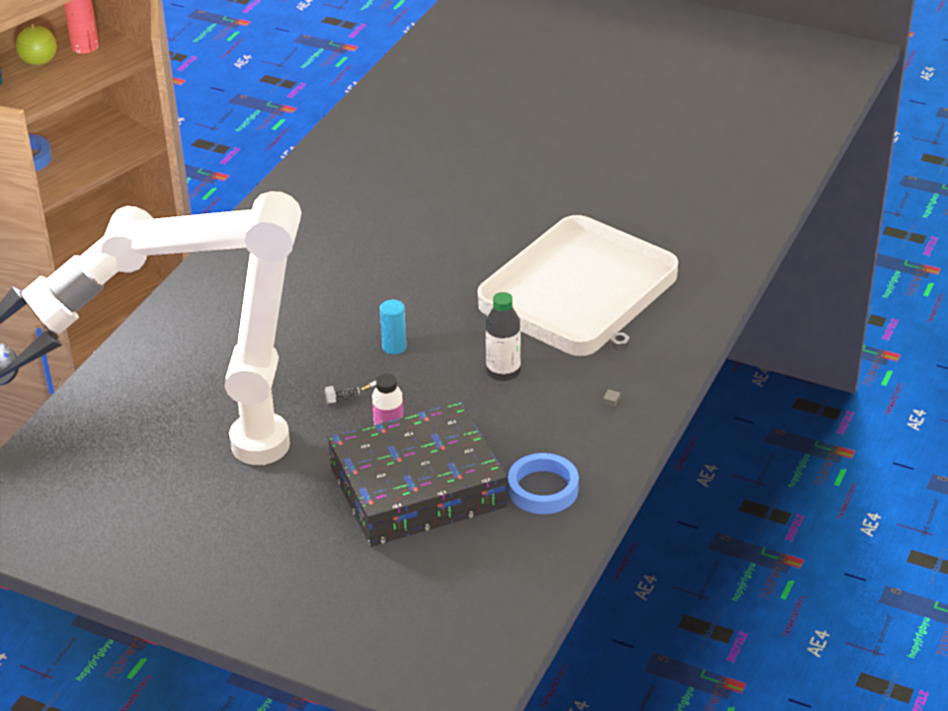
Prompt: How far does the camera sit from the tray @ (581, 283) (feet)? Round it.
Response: I'd estimate 10 ft.

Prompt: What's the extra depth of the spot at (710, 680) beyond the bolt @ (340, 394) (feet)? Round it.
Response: My estimate is 2 ft.

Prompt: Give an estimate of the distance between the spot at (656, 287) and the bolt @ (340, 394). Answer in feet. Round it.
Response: Best guess: 2 ft.

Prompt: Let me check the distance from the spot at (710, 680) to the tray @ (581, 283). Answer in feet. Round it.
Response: Approximately 3 ft.

